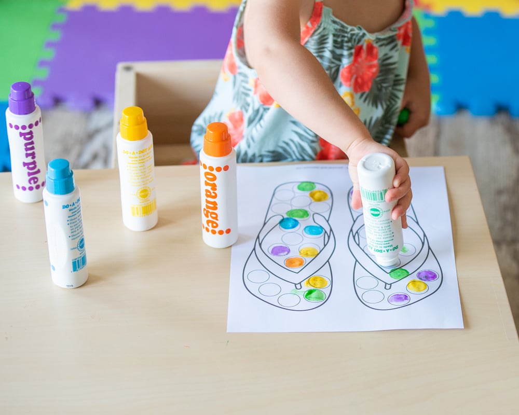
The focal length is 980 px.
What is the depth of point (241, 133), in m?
1.236
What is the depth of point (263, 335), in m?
0.882
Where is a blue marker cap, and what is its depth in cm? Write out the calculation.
Pixel: (59, 177)
Edge pixels: (57, 158), (61, 194)
Apparent size = sqrt((61 - 57)^2 + (194 - 158)^2) = 36 px
Real size: about 3.1 cm
Depth = focal length * real size / apparent size = 980 * 3.1 / 36 = 84.4 cm
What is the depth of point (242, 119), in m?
1.235
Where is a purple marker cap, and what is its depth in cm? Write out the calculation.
Pixel: (21, 99)
Edge pixels: (19, 82), (23, 114)
Apparent size = sqrt((23 - 19)^2 + (114 - 82)^2) = 32 px
Real size: about 3.3 cm
Depth = focal length * real size / apparent size = 980 * 3.3 / 32 = 101.1 cm
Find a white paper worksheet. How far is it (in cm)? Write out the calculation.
Pixel: (335, 257)
Edge pixels: (235, 244), (455, 271)
Apparent size = sqrt((455 - 235)^2 + (271 - 244)^2) = 222 px
Real size: about 21.7 cm
Depth = focal length * real size / apparent size = 980 * 21.7 / 222 = 95.8 cm
